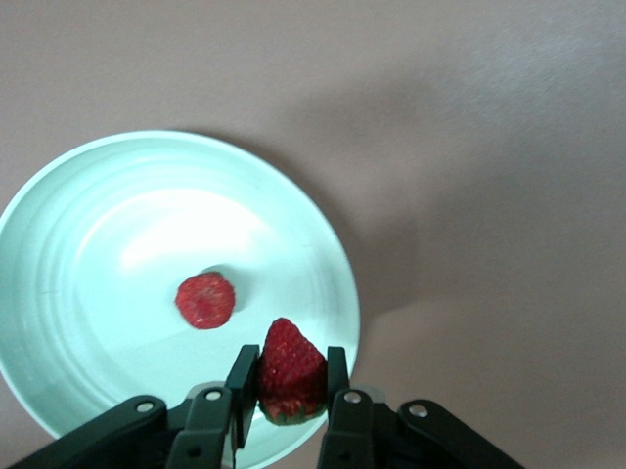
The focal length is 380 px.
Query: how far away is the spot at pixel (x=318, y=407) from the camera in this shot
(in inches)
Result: ~5.4 in.
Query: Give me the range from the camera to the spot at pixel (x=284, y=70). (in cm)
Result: ~19.7 cm.
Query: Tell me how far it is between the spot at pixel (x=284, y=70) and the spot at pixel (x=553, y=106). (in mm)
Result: ~143 mm.
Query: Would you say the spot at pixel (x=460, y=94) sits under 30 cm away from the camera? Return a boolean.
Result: True
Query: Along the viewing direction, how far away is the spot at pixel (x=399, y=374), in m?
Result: ~0.232 m.
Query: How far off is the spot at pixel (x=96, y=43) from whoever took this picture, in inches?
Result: ~7.7 in.
